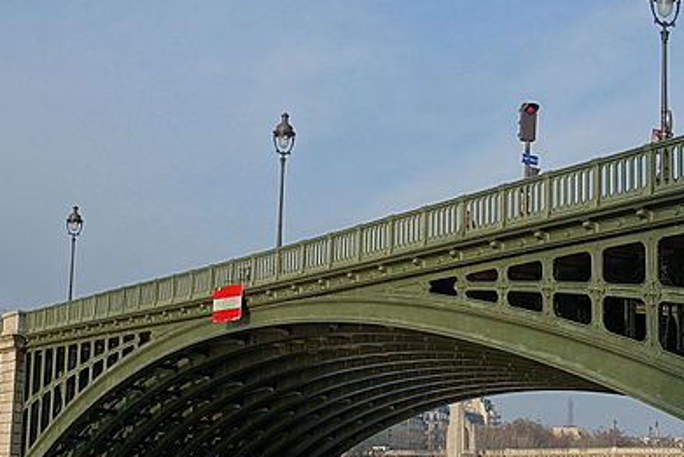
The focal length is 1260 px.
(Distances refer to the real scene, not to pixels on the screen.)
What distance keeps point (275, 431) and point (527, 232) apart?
30952 mm

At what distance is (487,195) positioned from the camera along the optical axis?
29058 millimetres

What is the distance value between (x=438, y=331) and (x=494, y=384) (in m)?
17.5

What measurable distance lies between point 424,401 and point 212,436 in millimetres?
9507

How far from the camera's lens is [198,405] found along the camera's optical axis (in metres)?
50.3

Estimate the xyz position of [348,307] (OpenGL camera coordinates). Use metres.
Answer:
(0.19, -2.17, -34.63)

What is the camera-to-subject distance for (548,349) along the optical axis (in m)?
26.3

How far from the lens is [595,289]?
25.0 m

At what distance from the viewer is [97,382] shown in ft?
157

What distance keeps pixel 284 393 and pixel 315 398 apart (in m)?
2.27

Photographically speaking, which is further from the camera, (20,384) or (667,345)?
(20,384)

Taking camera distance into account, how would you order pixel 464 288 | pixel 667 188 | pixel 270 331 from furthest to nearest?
pixel 270 331 → pixel 464 288 → pixel 667 188

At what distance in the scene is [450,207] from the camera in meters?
30.5

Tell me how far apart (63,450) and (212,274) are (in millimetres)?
15650

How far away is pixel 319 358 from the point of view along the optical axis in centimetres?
4356

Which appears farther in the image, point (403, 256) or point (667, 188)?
point (403, 256)

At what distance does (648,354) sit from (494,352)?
1041 centimetres

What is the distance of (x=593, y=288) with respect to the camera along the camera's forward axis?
986 inches

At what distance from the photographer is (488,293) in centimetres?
3048

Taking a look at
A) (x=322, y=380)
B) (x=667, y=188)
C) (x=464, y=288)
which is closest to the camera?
(x=667, y=188)

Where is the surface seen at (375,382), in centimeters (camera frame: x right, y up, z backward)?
(132, -614, -5010)

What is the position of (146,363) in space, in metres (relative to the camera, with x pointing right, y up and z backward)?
(-6.99, -4.81, -44.88)

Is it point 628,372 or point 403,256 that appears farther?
point 403,256
